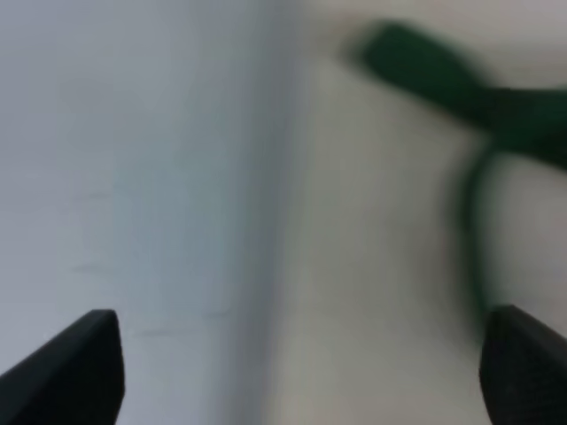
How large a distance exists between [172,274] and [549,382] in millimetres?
217

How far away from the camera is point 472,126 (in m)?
0.260

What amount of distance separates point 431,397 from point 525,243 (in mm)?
86

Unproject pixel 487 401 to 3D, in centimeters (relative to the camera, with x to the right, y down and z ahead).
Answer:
(4.1, 3.8, 11.0)

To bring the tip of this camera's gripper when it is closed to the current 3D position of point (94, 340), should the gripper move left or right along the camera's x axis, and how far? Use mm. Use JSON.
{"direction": "left", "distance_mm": 41}

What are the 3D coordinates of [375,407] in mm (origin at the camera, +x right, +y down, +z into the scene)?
(42, 94, 265)

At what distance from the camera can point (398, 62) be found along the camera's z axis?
262 millimetres

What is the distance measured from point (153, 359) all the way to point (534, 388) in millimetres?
224

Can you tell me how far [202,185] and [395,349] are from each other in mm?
128

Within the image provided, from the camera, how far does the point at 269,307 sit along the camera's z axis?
277 mm

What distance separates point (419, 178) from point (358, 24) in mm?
82

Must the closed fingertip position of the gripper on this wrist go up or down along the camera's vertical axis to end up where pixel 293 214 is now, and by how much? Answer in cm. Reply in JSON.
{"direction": "up", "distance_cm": 3.1}

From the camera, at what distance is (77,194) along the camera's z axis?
282 mm

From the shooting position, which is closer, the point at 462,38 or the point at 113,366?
the point at 113,366

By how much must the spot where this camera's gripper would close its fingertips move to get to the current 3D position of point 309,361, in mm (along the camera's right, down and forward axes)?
(7, 43, 147)

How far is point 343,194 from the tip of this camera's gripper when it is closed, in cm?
15.2

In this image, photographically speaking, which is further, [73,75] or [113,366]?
[73,75]

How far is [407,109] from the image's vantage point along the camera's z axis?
262 mm

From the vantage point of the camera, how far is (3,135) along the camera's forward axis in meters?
0.281

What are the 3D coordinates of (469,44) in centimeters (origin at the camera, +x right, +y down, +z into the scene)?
(8.6, -8.1, 25.7)

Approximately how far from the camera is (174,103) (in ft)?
0.920

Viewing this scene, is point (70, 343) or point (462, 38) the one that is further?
point (462, 38)

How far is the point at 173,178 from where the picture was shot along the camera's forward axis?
281 millimetres

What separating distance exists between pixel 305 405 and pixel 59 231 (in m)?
0.155

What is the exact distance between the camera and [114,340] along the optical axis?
10.5 centimetres
